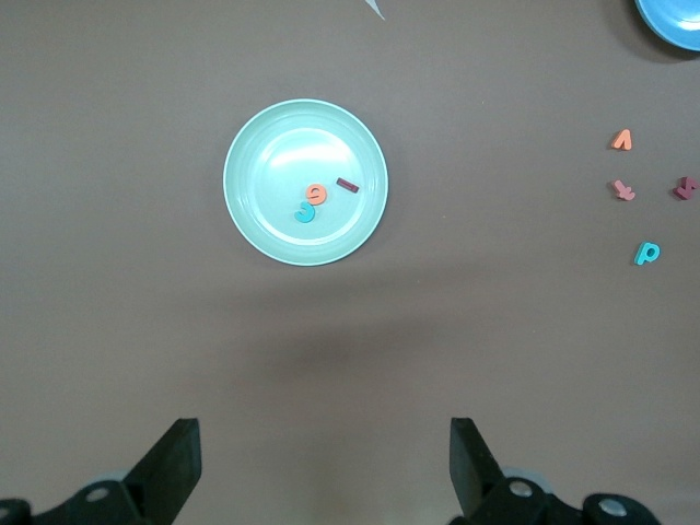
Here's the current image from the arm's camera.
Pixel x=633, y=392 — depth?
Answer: 60.4 cm
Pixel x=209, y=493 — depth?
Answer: 60.8 cm
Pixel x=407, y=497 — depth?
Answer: 62.1 cm
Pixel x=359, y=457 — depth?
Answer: 60.6 cm
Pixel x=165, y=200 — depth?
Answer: 53.0 cm
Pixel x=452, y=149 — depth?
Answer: 53.2 cm
